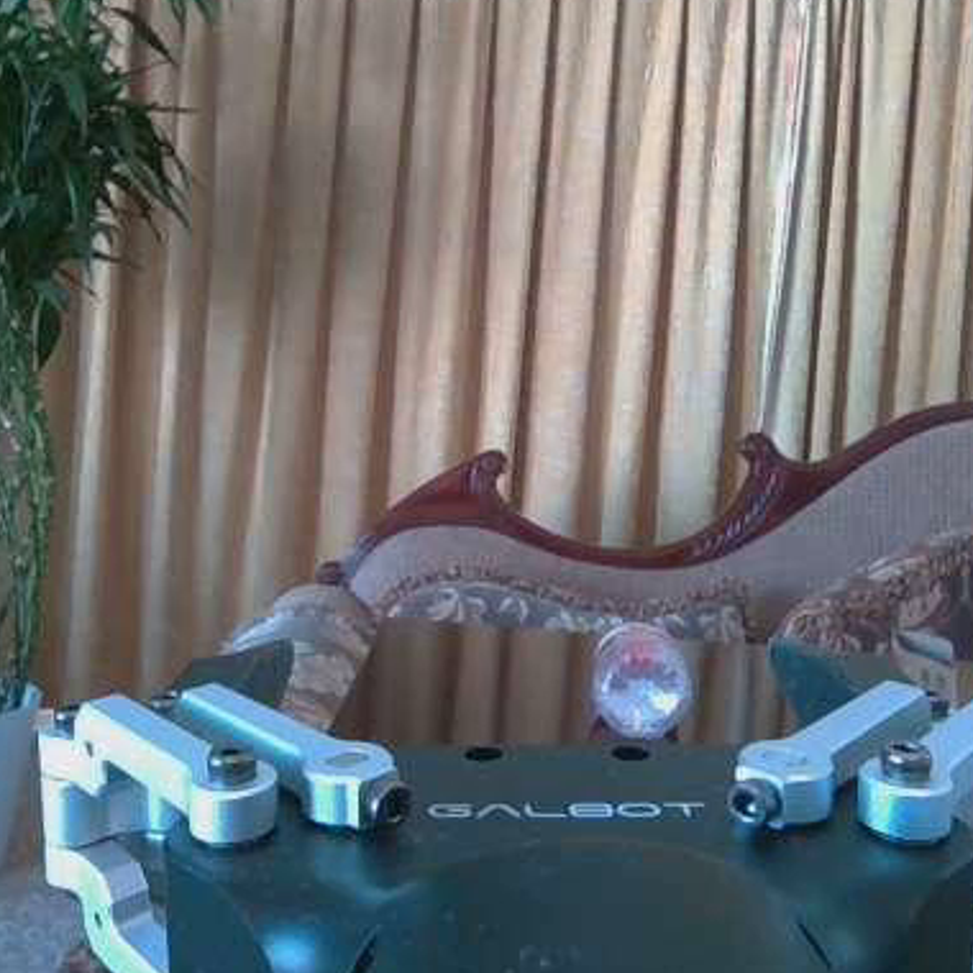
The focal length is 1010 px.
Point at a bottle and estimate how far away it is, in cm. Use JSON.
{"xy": [638, 674], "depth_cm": 65.0}
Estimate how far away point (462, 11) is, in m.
2.61
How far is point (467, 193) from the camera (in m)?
2.63
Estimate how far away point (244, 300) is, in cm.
263.6
